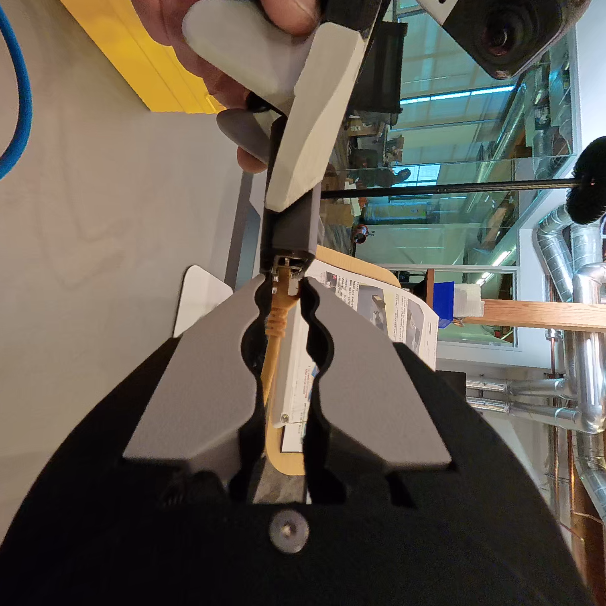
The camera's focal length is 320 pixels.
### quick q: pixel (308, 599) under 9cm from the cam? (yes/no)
Yes

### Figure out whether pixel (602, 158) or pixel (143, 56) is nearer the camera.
Pixel (143, 56)

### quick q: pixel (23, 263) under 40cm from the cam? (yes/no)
Yes

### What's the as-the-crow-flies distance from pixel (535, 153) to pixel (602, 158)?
369.4cm

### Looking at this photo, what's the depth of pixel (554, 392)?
308.2cm

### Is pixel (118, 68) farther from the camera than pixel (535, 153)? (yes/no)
No

